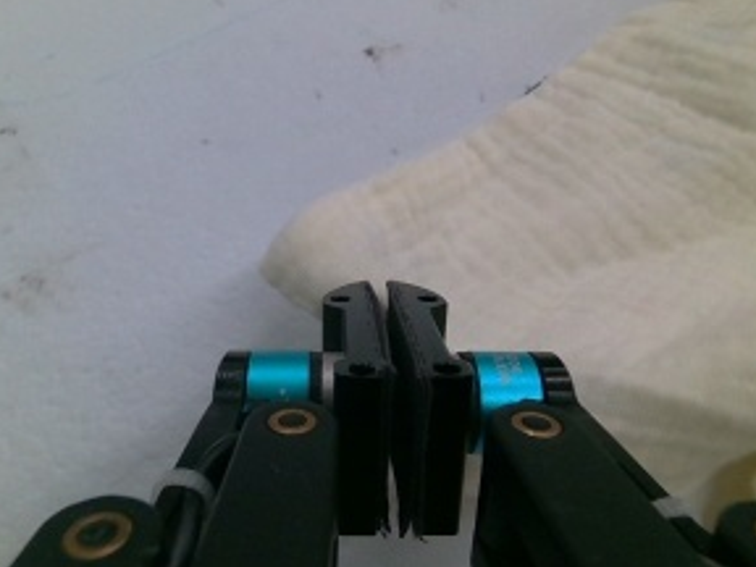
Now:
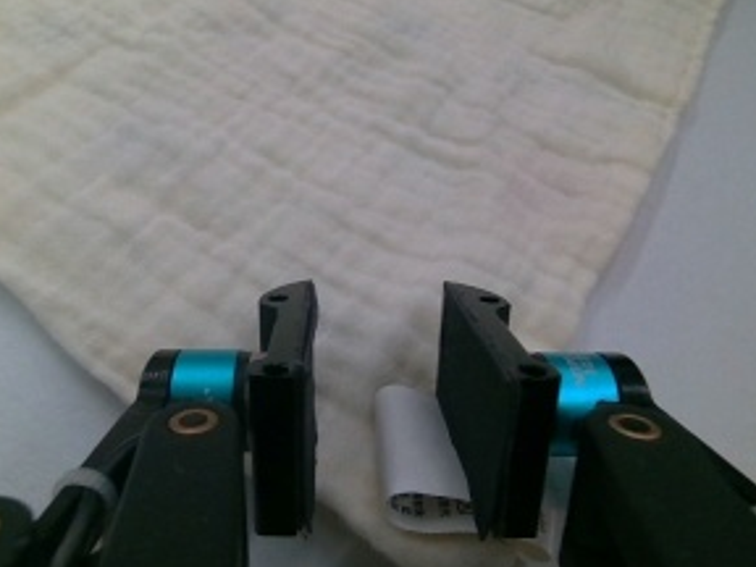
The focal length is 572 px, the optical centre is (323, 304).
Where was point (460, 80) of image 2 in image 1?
out of view
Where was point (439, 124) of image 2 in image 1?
out of view
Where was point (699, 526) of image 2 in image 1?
on the gripper
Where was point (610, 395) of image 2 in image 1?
on the gripper
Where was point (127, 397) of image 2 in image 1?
hidden
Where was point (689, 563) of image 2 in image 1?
on the gripper
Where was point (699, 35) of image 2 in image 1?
out of view
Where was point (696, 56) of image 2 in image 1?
out of view
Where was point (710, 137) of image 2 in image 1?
out of view
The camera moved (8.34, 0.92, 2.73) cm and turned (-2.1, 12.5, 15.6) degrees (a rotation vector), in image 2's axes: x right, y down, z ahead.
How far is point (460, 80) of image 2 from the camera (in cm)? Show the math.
Match in image 1: out of view, so can't triangulate
Depth ≈ 16.0 cm
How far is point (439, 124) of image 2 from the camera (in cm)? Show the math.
Match in image 1: out of view, so can't triangulate
Depth ≈ 15.1 cm
